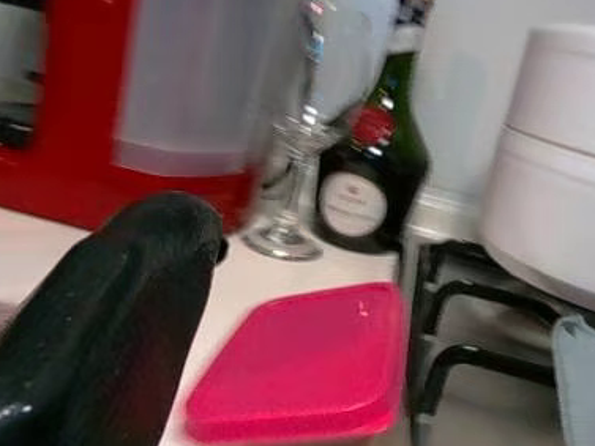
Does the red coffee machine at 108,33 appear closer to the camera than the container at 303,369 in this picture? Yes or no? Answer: No.
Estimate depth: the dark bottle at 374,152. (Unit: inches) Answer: 20.7 in.
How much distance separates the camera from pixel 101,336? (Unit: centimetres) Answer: 6.6 cm.
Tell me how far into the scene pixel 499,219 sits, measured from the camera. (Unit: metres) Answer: 0.431 m.
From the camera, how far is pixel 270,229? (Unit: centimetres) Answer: 52.9 cm.
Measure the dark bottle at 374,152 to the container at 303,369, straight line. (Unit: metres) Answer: 0.347 m.
